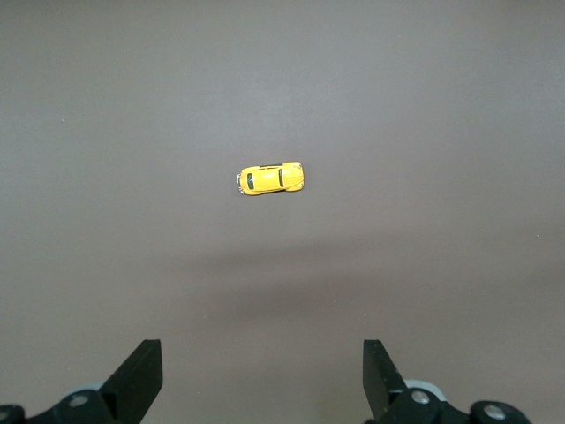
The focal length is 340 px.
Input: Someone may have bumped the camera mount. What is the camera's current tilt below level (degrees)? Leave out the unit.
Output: 82
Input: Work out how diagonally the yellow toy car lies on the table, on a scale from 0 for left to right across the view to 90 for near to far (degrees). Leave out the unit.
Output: 6
